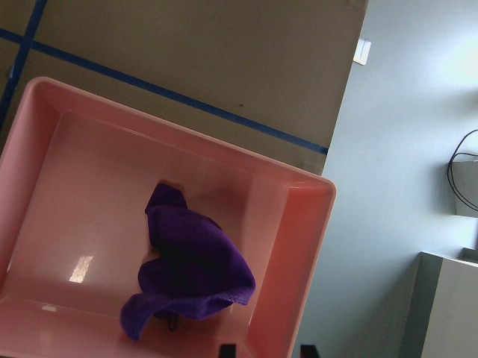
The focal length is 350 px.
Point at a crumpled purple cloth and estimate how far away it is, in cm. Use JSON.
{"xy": [193, 273], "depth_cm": 42.9}
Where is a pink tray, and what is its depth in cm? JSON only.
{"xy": [307, 224], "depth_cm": 41.8}
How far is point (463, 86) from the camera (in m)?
1.544
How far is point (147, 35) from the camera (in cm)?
42.8
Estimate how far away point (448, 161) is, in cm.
151.9
